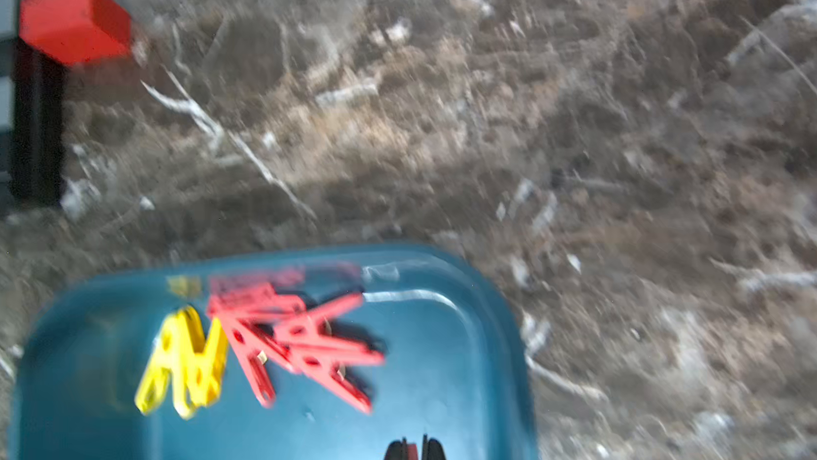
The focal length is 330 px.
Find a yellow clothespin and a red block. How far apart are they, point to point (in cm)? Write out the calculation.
Yellow clothespin: at (187, 360), depth: about 20.6 cm
Red block: at (72, 23), depth: about 22.5 cm
Gap in the image plane: about 22.7 cm
Depth gap = 22.5 - 20.6 = 1.9 cm
Straight-line distance = sqrt(gap in the image plane^2 + depth gap^2) = sqrt(22.7^2 + 1.9^2) = 22.8 cm
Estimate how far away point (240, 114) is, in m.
0.233
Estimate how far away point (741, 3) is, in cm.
18.9
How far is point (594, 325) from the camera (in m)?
0.187
